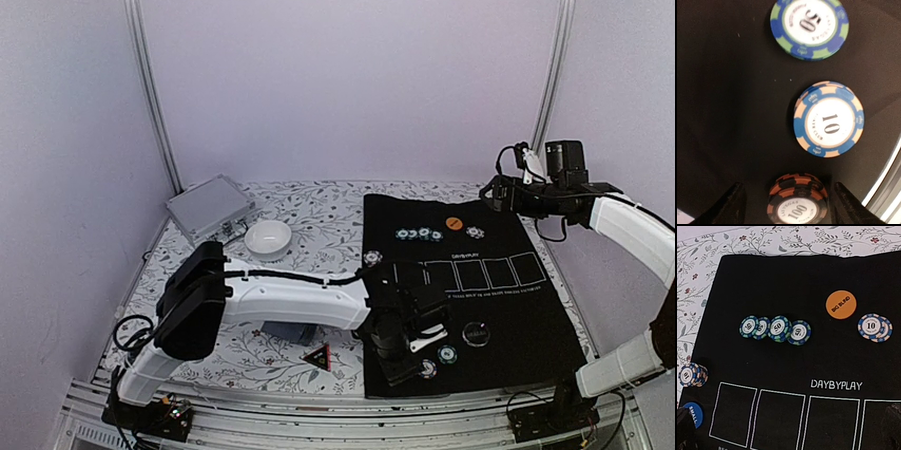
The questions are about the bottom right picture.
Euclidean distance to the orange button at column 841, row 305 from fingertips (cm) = 27.5
